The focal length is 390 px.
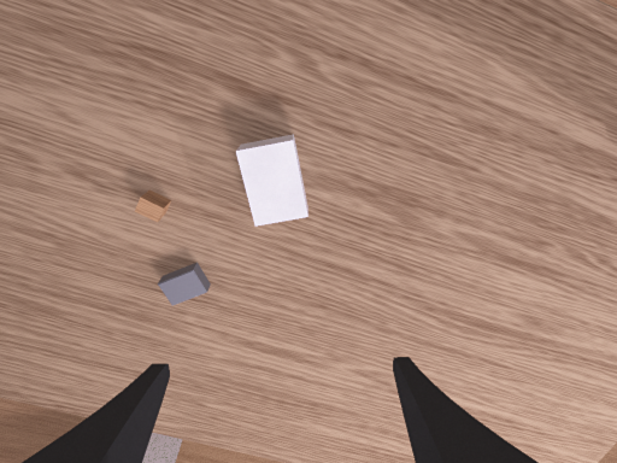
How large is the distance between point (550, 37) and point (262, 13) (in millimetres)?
298

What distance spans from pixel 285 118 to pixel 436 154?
180 mm

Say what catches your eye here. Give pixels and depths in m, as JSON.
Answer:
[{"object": "block", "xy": [272, 180], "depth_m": 0.423}]

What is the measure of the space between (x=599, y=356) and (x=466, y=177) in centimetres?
36.1

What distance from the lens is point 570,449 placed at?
0.65 meters

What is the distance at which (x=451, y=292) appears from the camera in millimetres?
526

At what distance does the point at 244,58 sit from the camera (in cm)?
40.9

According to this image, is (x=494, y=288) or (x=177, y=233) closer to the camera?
(x=177, y=233)

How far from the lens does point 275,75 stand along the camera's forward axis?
16.37 inches

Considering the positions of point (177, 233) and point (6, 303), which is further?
point (6, 303)

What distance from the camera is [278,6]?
0.39 meters

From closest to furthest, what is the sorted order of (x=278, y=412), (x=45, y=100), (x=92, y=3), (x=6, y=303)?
(x=92, y=3)
(x=45, y=100)
(x=6, y=303)
(x=278, y=412)

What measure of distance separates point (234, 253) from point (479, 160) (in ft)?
1.04

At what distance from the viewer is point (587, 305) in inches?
21.17

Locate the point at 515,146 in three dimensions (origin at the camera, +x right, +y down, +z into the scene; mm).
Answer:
(238, -98, 449)

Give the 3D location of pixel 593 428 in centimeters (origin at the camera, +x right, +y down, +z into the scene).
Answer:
(46.2, 32.0, 63.3)

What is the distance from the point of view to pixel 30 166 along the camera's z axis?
451 millimetres

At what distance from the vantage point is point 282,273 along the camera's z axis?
20.13 inches
